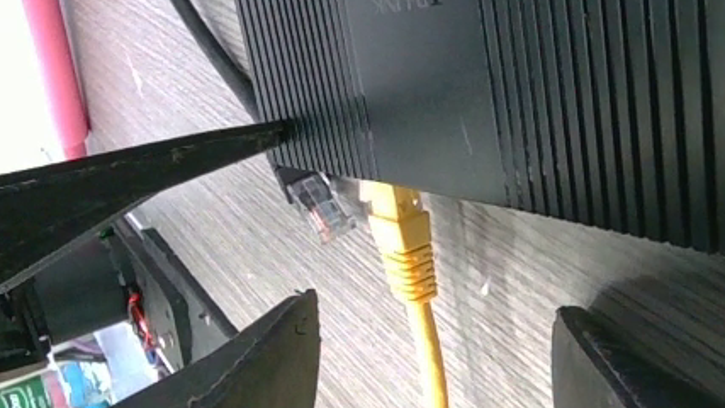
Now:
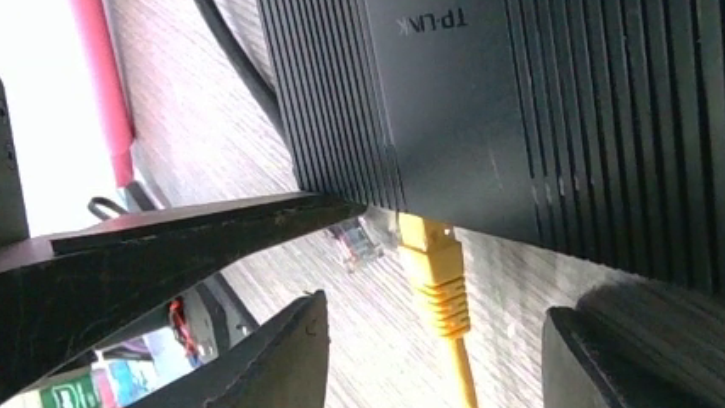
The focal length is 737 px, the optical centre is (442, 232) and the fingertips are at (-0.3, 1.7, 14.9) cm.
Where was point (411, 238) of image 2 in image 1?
[382, 209]
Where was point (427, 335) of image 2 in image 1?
[397, 303]
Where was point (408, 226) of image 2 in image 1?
[379, 197]
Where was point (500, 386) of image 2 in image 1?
[469, 346]
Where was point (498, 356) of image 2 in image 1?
[469, 316]
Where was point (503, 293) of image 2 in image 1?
[476, 255]
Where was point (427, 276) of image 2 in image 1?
[398, 244]
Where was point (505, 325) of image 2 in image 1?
[478, 286]
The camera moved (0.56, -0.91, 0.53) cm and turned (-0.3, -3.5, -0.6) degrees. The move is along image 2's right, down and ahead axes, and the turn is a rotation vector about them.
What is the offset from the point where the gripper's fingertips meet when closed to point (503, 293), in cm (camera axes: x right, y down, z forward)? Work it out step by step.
Same point in image 1: (476, 255)
Lens distortion: small
With the camera's turn undone = (476, 255) rotated by (0.3, 3.5, 0.6) degrees = (521, 252)
Disparity in y = 252 − 293 = -41 px
Pixels from centre = 252 − 232 = 20 px
Depth = (focal length × move down − pixels from centre × move ahead) ÷ disparity = (737 × (-0.91) − 20 × 0.53) ÷ (-41) = (-670.67 − 10.6) ÷ (-41) = -681.27 ÷ (-41) = 16.6 cm
Right of the camera = (x − centre x) × depth ÷ focal length = (503 − 442) × 16.6 ÷ 737 = 1.4 cm
Down from the camera = (y − centre y) × depth ÷ focal length = (293 − 232) × 16.6 ÷ 737 = 1.4 cm
From the fingertips = (right, down, depth) − fingertips = (1.4, 1.4, 16.6) − (-0.3, 1.7, 14.9) = (1.7, -0.3, 1.7) cm
If I closed now, would that point be between the fingertips? maybe
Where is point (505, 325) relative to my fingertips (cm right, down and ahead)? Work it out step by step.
Same point in image 1: (478, 286)
Lens distortion: small
With the camera's turn undone = (478, 286) rotated by (0.3, 3.5, 0.6) degrees = (523, 283)
Disparity in y = 283 − 325 = -42 px
Pixels from centre = 283 − 232 = 51 px
Depth = (focal length × move down − pixels from centre × move ahead) ÷ disparity = (737 × (-0.91) − 51 × 0.53) ÷ (-42) = (-670.67 − 27.03) ÷ (-42) = -697.7 ÷ (-42) = 16.6 cm
Right of the camera = (x − centre x) × depth ÷ focal length = (505 − 442) × 16.6 ÷ 737 = 1.4 cm
Down from the camera = (y − centre y) × depth ÷ focal length = (325 − 232) × 16.6 ÷ 737 = 2.1 cm
From the fingertips = (right, down, depth) − fingertips = (1.4, 2.1, 16.6) − (-0.3, 1.7, 14.9) = (1.7, 0.4, 1.7) cm
If I closed now, would that point be between the fingertips? maybe
